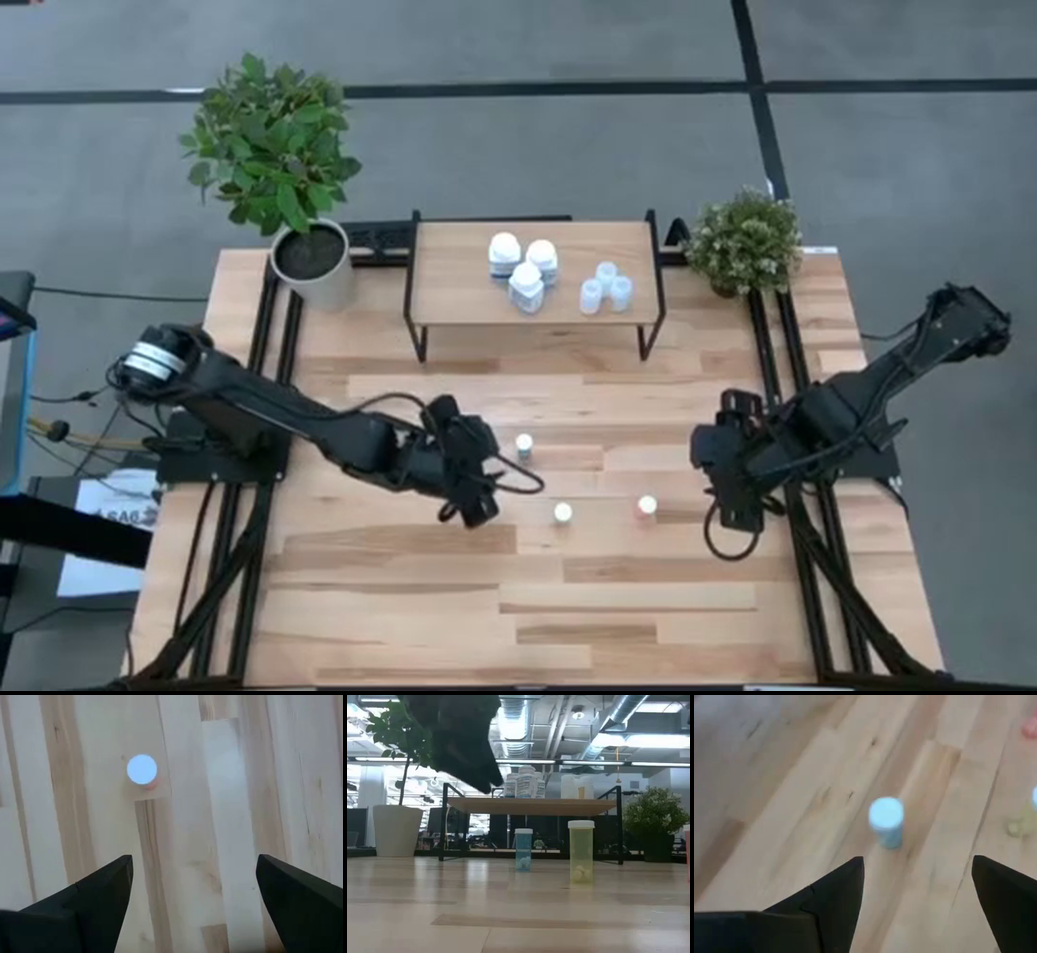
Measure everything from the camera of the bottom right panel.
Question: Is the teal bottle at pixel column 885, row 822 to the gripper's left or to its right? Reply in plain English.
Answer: Left, as far as I can tell.

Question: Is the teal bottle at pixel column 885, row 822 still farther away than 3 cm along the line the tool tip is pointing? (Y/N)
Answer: Y

